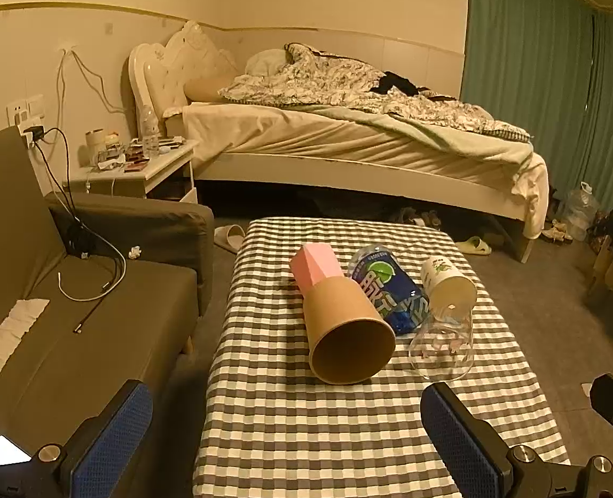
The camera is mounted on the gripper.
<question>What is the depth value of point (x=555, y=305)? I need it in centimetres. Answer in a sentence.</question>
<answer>That's 130.5 centimetres.</answer>
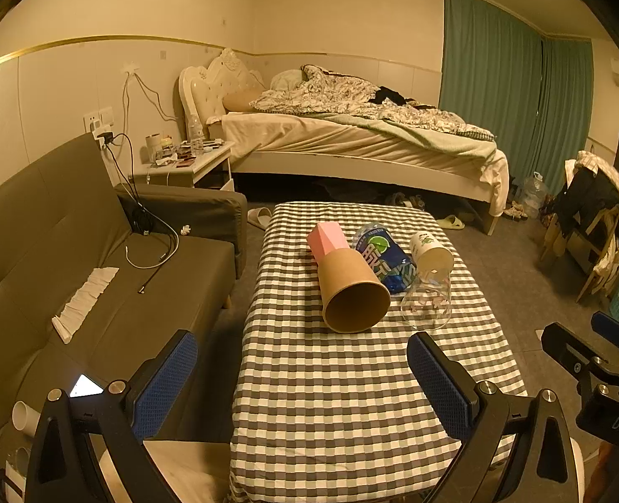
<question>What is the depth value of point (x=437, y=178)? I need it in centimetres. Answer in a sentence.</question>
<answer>That's 137.8 centimetres.</answer>
